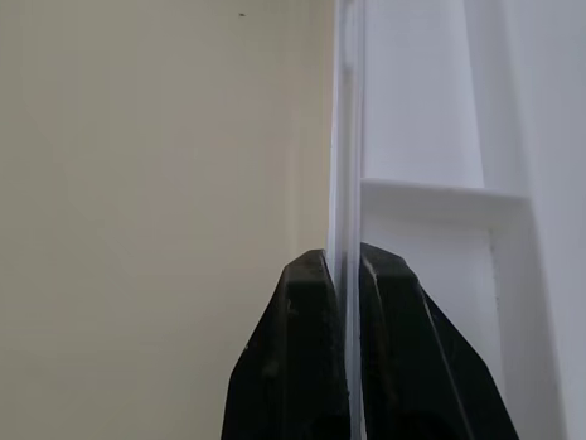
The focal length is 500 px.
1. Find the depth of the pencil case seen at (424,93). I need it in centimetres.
~12.5 cm
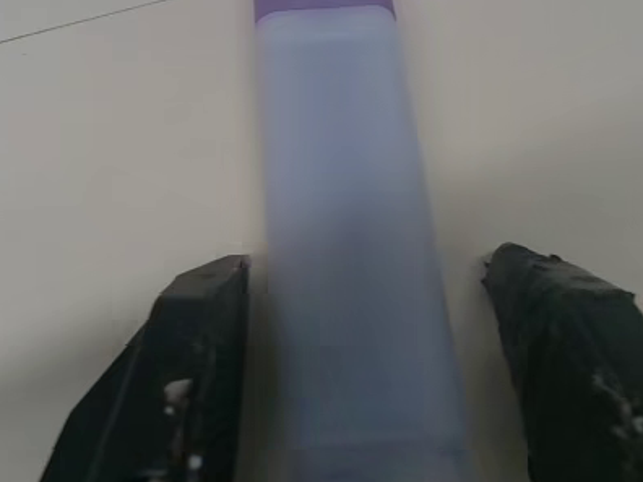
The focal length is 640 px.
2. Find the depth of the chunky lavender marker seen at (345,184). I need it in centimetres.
~10.2 cm
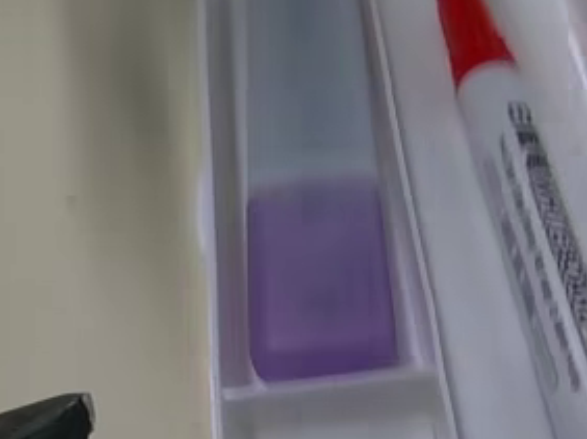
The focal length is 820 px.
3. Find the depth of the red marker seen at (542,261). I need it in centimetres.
~15.8 cm
